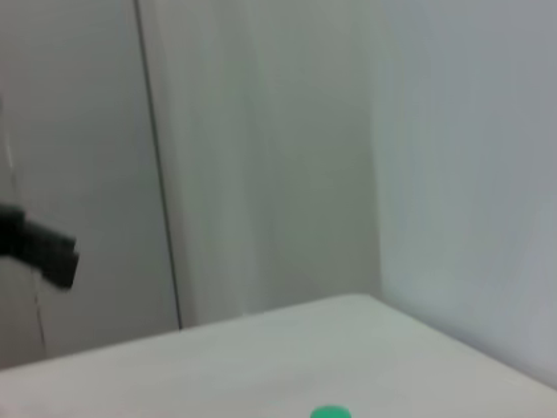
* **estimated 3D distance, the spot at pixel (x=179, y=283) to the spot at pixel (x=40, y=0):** 70.8 cm
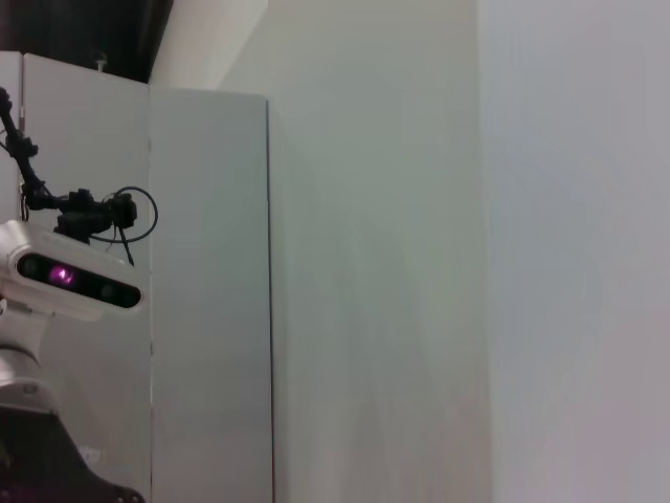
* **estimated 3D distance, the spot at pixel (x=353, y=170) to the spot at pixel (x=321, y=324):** 37.0 cm
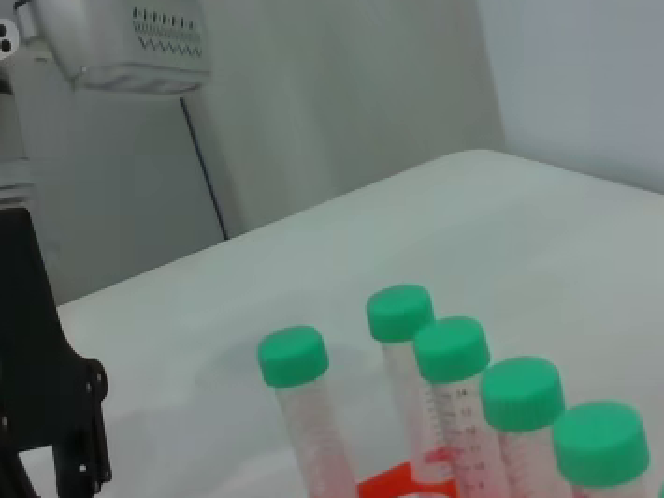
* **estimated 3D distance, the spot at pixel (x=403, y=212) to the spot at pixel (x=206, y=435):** 29.6 cm
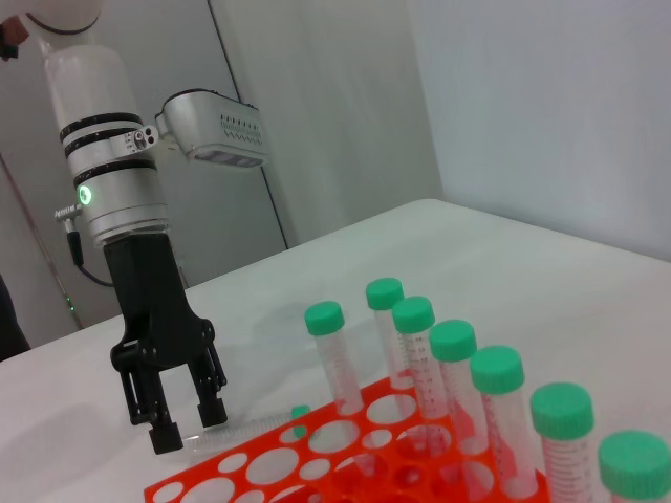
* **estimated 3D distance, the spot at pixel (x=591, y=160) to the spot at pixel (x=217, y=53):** 135.9 cm
